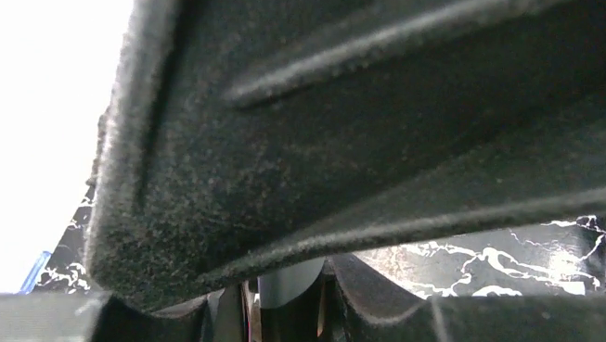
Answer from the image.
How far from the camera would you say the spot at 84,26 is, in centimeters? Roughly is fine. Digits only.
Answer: 63
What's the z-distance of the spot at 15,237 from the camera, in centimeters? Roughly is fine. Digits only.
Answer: 57
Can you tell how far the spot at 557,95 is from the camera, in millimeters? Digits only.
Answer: 44
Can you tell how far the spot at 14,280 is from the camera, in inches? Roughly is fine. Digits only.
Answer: 23
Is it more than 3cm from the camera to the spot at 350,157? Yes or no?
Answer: Yes.
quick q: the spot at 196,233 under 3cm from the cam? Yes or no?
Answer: No.
